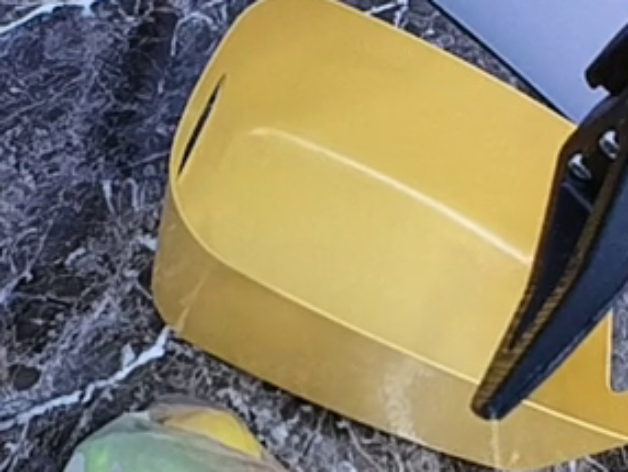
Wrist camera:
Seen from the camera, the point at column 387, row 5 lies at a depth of 26.0 inches.
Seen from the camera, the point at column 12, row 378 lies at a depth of 14.7 inches.
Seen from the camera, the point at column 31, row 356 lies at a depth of 15.1 inches.
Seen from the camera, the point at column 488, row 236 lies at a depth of 21.4 inches.
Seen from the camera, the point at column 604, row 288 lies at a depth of 5.4 inches.
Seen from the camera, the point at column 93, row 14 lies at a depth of 20.7 inches.
